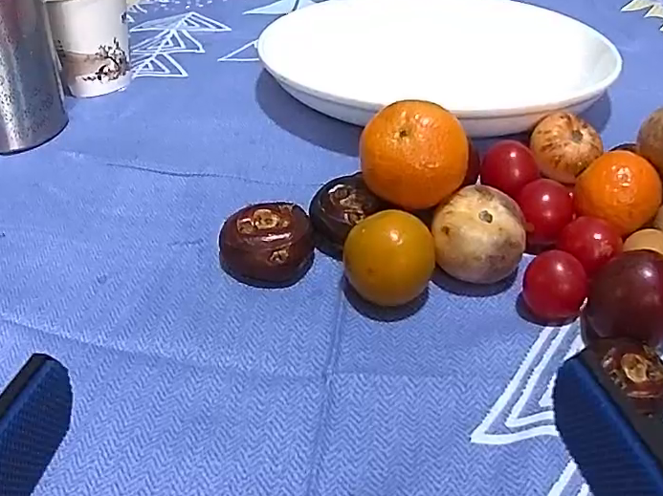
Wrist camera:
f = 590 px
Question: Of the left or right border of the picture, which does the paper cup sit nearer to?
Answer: left

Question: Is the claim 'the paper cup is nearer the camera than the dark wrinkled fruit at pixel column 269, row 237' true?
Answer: no

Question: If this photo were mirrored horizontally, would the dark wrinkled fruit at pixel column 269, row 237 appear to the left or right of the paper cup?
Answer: left

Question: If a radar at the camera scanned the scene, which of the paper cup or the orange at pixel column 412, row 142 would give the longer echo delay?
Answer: the paper cup

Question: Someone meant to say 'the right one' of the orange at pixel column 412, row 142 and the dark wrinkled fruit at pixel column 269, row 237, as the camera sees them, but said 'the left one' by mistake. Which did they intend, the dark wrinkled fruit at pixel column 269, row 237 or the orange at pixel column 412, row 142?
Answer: the orange

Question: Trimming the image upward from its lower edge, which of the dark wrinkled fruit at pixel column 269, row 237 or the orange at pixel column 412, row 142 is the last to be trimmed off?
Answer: the orange

